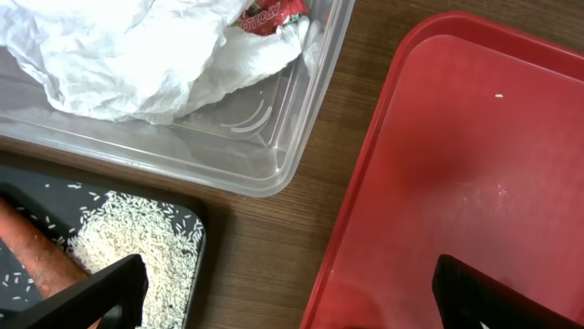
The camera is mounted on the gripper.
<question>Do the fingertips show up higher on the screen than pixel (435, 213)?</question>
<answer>No</answer>
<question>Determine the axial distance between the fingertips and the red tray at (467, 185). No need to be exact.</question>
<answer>16 centimeters</answer>
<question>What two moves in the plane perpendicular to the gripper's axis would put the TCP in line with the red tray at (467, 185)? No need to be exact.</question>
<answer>Right by 16 centimeters and down by 6 centimeters</answer>
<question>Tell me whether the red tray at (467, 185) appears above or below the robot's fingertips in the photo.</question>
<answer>Above</answer>
